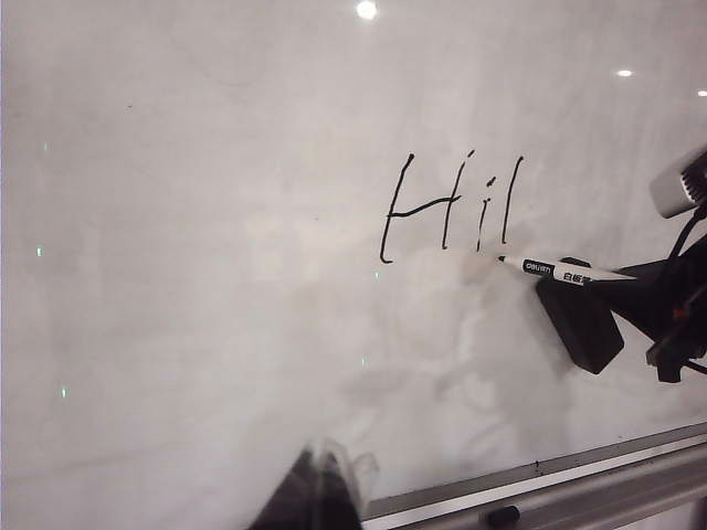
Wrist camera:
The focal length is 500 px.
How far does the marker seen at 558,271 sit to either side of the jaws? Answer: Right by 163 millimetres
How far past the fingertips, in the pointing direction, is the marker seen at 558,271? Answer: 289 millimetres
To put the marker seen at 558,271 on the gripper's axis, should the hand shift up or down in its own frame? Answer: Down
